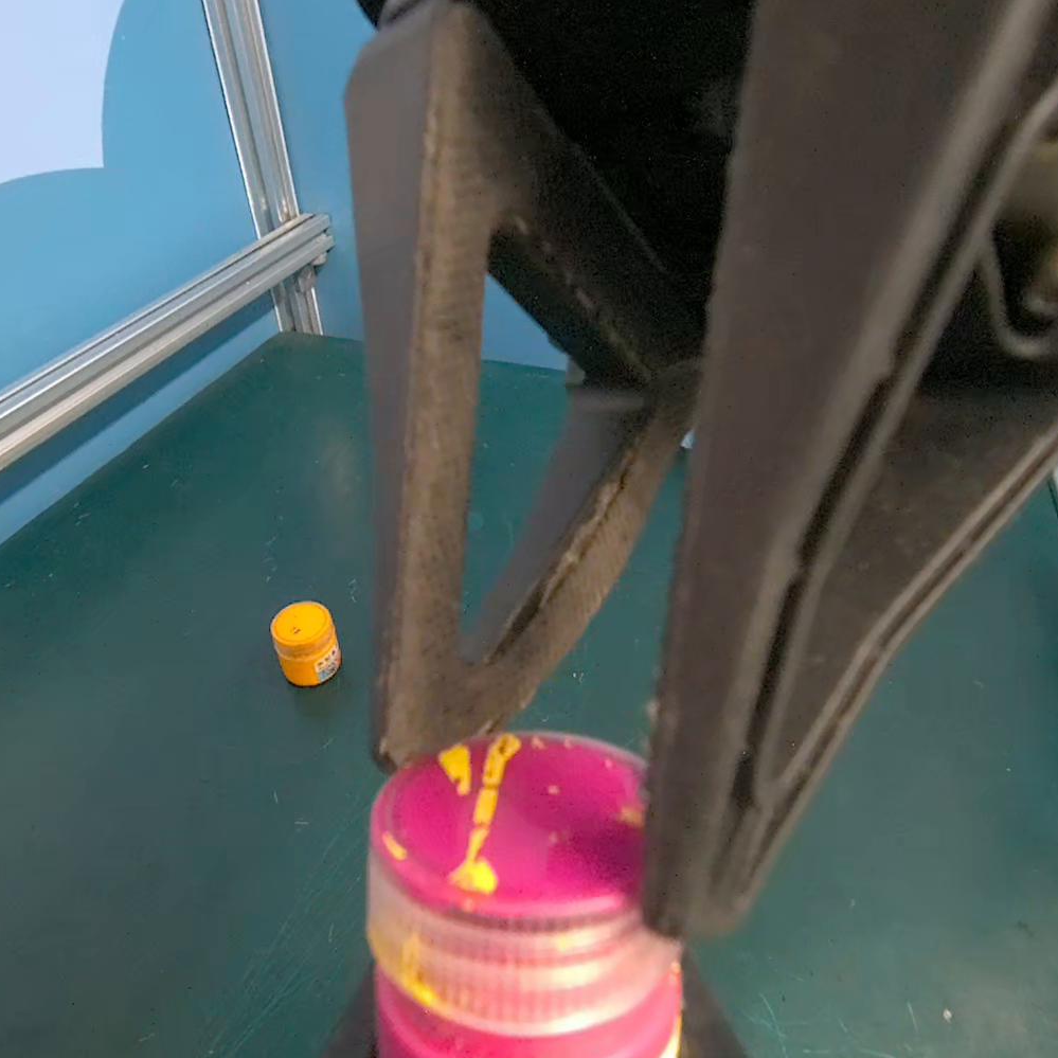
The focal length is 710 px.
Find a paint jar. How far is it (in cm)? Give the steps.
Pixel: (527, 978)
Opposite edges: (369, 933), (655, 933)
Span in the image = 655 - 369 = 286 px
Physical span ~ 2.7 cm
Depth = focal length * physical span / span in the image = 710 * 2.7 / 286 = 6.7 cm
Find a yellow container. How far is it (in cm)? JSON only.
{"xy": [302, 628], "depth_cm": 38.7}
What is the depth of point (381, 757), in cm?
8.2
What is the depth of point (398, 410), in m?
0.074
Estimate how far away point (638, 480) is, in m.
0.101
